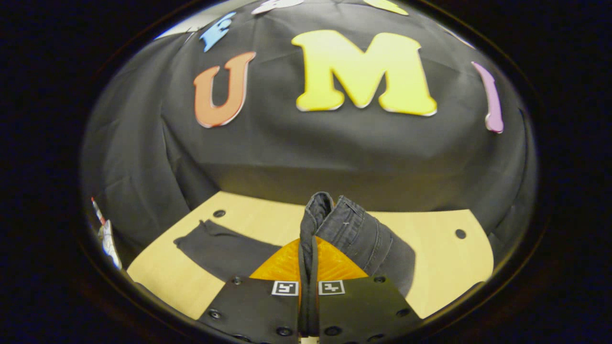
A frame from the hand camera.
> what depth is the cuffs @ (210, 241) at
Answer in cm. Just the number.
33.5
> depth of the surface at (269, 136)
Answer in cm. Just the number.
42.4
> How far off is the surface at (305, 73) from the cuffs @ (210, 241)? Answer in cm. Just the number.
58.6
